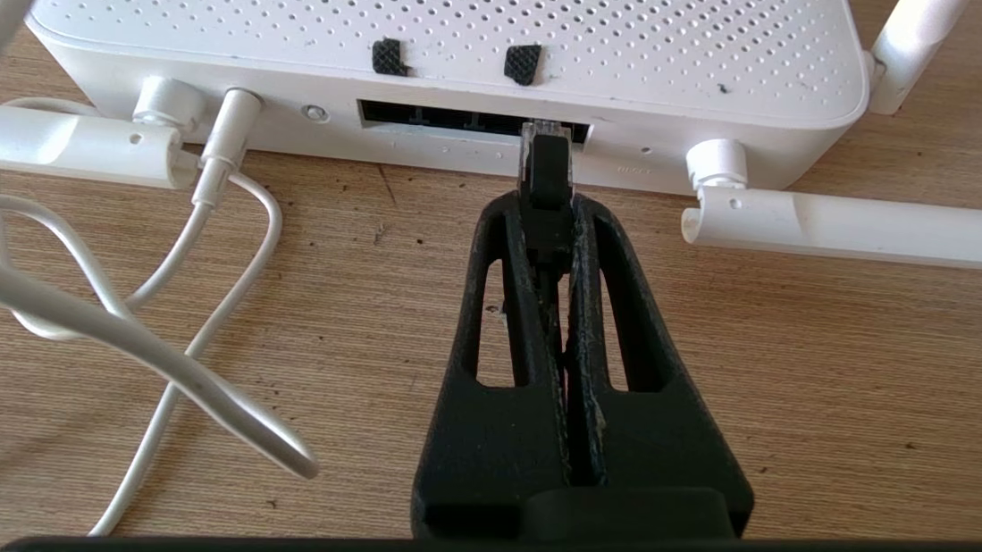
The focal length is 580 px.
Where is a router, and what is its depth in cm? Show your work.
Pixel: (671, 8)
Edge pixels: (50, 51), (863, 51)
Span in the image = 863 - 50 = 813 px
Physical span: about 19.6 cm
Distance = focal length * physical span / span in the image = 580 * 19.6 / 813 = 14.0 cm
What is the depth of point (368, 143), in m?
0.153
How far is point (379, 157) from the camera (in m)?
0.159
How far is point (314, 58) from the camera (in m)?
0.131
